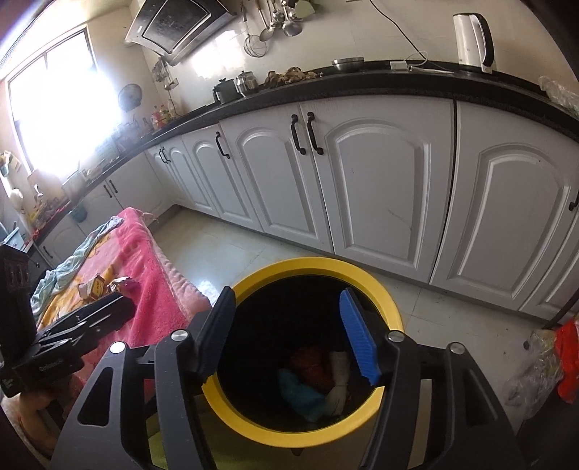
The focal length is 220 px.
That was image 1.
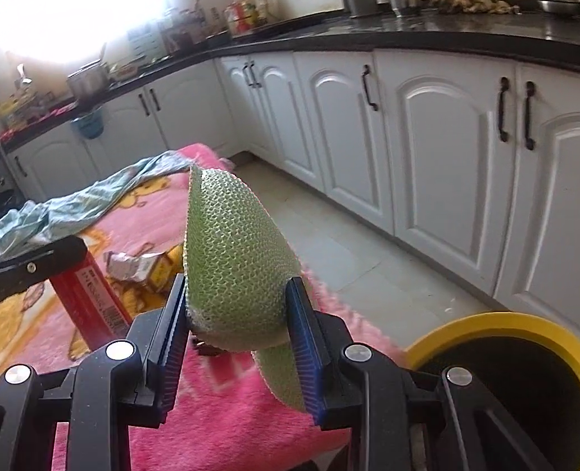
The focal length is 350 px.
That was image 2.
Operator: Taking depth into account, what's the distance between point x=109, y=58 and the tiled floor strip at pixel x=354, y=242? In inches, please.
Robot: 74 in
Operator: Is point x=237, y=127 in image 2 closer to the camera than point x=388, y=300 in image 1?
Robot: nope
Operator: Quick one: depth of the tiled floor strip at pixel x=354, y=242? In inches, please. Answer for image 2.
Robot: 51 in
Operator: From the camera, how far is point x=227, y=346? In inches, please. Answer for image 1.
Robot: 12 in
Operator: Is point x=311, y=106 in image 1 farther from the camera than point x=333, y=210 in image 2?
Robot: nope
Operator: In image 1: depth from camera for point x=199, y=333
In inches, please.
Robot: 3 in
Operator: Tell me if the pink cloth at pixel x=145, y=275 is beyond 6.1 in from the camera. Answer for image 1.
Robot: yep
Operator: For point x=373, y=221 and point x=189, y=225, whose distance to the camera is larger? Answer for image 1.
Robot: point x=189, y=225
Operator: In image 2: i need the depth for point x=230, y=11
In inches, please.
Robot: 72 in
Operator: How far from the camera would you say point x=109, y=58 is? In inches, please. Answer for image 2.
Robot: 71 in
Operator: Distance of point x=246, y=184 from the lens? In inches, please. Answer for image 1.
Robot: 37 in
